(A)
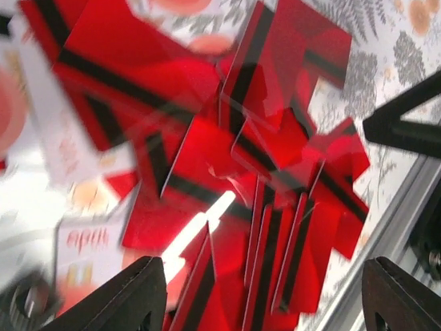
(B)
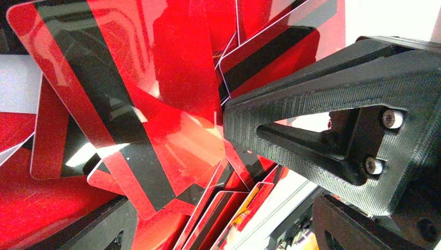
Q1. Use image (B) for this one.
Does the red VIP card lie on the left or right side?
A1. left

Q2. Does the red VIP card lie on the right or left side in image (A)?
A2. right

